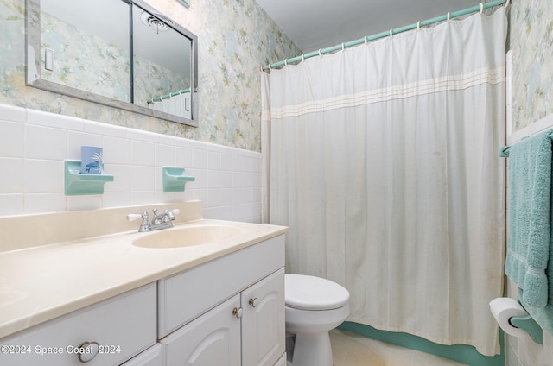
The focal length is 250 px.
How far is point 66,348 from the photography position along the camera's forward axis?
429 millimetres

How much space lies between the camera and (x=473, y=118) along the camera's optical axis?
1312 mm

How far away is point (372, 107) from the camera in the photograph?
156 cm

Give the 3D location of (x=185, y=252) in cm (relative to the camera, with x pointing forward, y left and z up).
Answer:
(71, 26, -20)

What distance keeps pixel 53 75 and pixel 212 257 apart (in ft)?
2.71

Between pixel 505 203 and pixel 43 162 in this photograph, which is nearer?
pixel 43 162

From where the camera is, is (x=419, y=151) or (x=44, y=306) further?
(x=419, y=151)

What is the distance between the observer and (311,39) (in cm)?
224

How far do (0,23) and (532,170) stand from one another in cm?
168

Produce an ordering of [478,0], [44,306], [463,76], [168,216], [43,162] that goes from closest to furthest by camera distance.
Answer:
[44,306], [43,162], [168,216], [463,76], [478,0]

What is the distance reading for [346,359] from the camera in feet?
4.83

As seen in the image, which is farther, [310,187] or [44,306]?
[310,187]

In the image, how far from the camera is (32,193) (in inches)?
30.9

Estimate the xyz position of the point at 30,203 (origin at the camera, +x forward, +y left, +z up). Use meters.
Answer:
(0.78, 0.77, -0.06)

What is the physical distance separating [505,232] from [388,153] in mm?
698

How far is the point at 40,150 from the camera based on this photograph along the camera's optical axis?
0.81 metres

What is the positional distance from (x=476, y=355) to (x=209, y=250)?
163cm

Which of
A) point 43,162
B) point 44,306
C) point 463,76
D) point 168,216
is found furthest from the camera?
point 463,76

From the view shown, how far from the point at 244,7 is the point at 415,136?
1422mm

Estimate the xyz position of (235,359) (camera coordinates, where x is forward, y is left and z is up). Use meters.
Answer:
(0.81, 0.13, -0.57)

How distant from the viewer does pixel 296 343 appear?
135 centimetres

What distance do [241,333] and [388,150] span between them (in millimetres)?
1261

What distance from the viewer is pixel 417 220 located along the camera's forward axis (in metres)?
1.44
